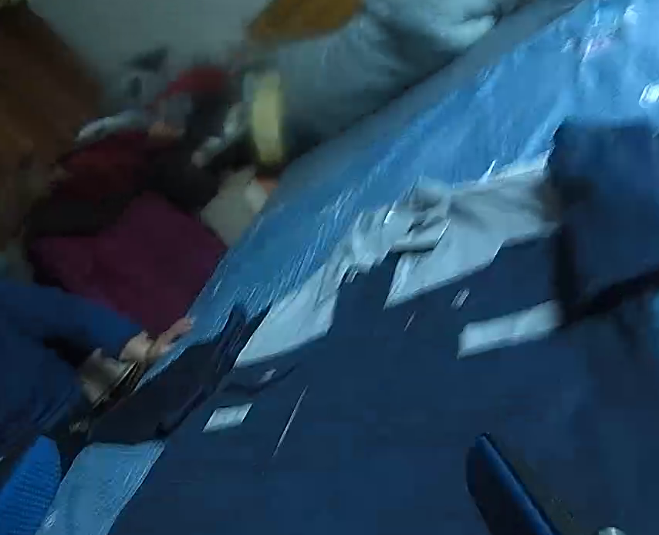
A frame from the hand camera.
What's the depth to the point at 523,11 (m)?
In camera coordinates, the point at 523,11 has a depth of 1.204 metres.
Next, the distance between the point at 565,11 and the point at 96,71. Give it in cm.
The vector from the point at 565,11 to the point at 96,71 has a length of 225.3 centimetres.
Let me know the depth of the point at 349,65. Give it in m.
The point at 349,65 is at a depth of 1.449 metres.
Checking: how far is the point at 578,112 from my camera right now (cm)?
The point at 578,112 has a depth from the camera of 60.9 centimetres.
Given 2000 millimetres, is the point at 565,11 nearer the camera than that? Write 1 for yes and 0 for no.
1
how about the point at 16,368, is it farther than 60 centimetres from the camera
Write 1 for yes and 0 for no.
1
